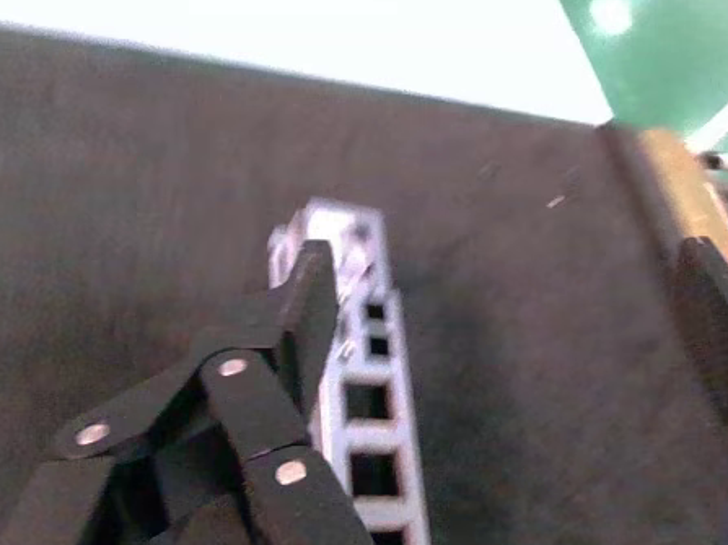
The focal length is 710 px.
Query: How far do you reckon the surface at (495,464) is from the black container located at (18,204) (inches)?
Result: roughly 7in
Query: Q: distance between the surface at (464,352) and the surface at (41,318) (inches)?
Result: roughly 5in
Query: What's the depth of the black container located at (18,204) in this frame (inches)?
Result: roughly 9in
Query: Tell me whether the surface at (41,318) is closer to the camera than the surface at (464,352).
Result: yes
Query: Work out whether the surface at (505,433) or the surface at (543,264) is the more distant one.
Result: the surface at (543,264)
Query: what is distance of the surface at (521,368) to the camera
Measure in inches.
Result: roughly 10in
